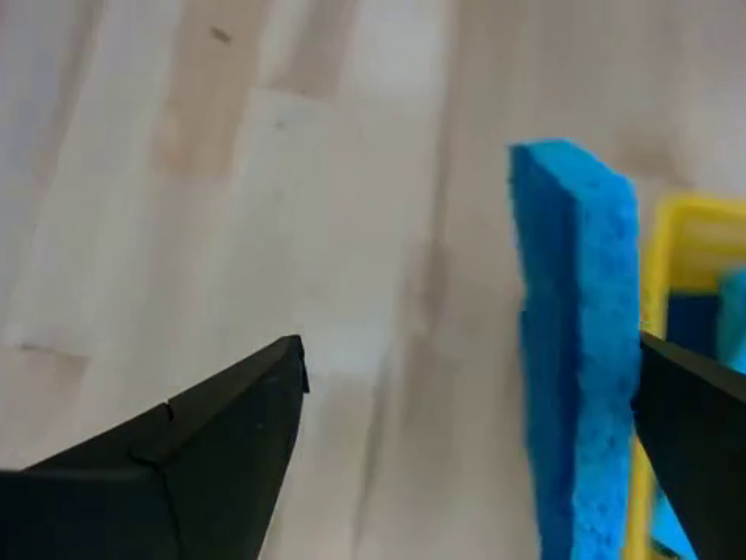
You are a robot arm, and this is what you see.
Which is closer to the hand's fingertips, the yellow tray at column 717, row 235 or the bright blue sponge at column 572, row 196?
The bright blue sponge.

